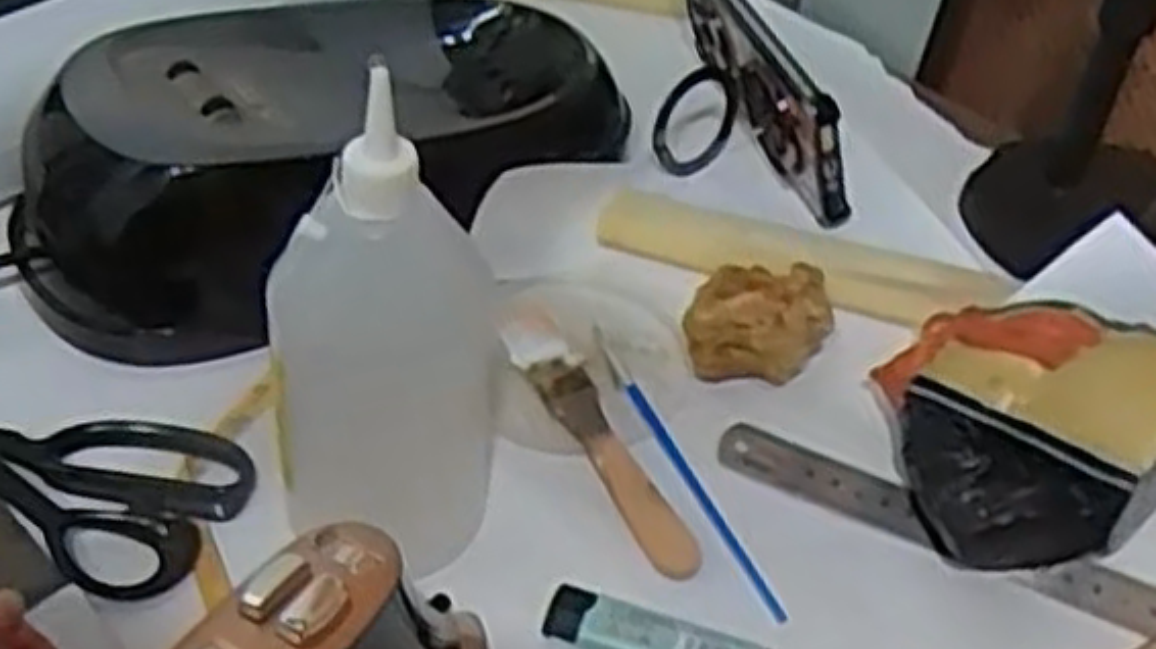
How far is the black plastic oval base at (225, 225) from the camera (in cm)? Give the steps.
Opposite edges: (23, 190), (622, 154)
Physical size ≈ 26.6 cm
Apparent size = √((622 - 23)² + (190 - 154)²) = 600 px
Focal length ≈ 1400 px
Depth = focal length · physical size / apparent size = 1400 · 26.6 / 600 = 62.1 cm
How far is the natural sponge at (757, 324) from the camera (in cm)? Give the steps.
Opposite edges: (681, 324), (833, 324)
Physical size ≈ 6.3 cm
Apparent size = 833 - 681 = 152 px
Depth = focal length · physical size / apparent size = 1400 · 6.3 / 152 = 58.0 cm
